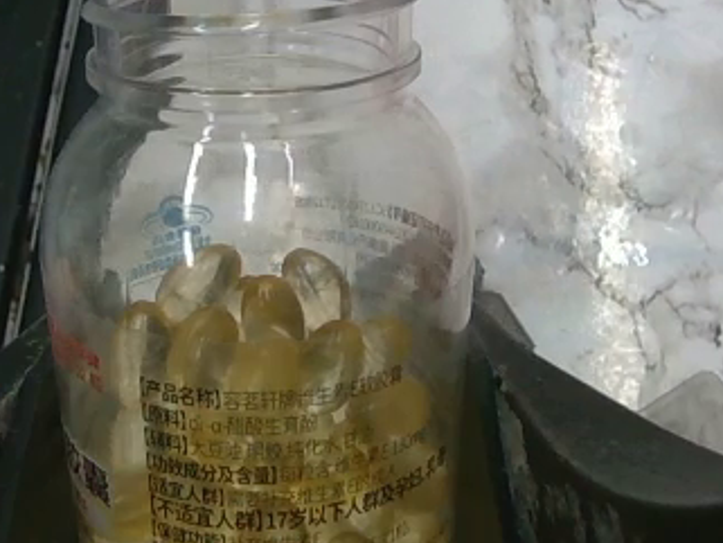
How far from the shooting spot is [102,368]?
0.308 ft

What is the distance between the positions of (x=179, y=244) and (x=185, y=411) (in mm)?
17

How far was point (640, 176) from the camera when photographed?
0.317 metres

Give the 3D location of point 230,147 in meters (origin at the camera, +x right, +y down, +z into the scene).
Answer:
(-0.013, -0.012, 0.084)

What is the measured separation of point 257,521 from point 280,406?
0.043 ft

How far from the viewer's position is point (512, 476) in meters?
0.091

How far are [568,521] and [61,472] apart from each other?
65 mm

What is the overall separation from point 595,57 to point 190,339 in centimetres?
27.8

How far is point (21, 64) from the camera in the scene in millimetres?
374

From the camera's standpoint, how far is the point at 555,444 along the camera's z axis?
0.273 feet

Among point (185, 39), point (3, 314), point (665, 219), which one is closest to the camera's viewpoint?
point (185, 39)

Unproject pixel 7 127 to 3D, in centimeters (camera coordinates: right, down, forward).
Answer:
(-15.2, -6.1, 36.6)

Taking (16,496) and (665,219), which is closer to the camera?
(16,496)

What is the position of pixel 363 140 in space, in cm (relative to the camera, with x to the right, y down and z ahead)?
(0.0, -1.3, 8.8)

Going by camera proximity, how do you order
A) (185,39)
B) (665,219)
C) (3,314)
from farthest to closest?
(3,314) → (665,219) → (185,39)

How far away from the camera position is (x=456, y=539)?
0.412 ft

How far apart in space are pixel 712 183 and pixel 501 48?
0.091 meters

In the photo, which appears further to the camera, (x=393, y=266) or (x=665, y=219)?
(x=665, y=219)

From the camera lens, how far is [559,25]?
0.337 m

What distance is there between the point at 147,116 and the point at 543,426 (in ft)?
0.161

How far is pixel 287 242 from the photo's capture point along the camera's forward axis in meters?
0.088

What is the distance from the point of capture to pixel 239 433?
0.090m
